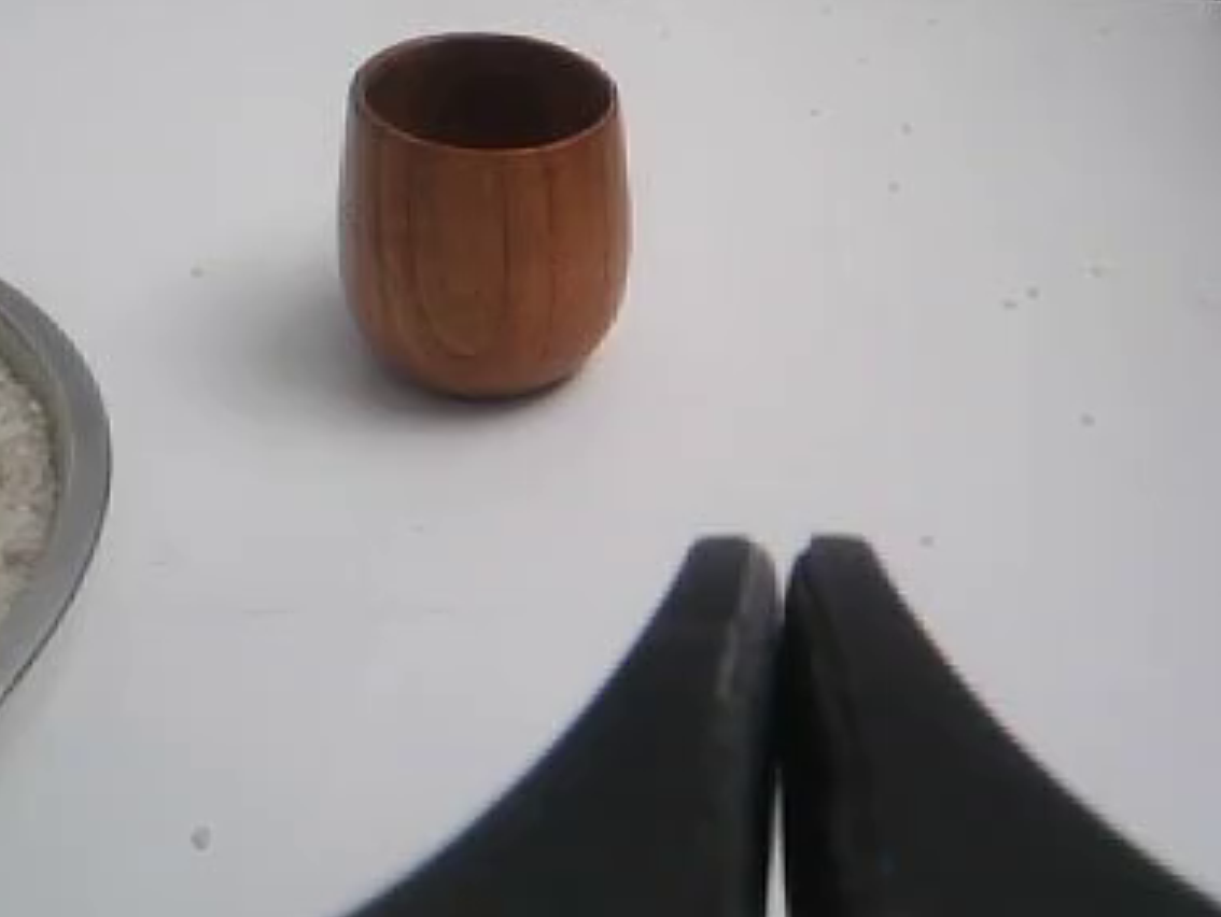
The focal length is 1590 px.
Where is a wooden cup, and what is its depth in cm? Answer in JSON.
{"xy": [440, 292], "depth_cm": 38.7}
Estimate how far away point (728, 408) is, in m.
0.438
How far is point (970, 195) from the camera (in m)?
0.557
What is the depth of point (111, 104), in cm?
53.6
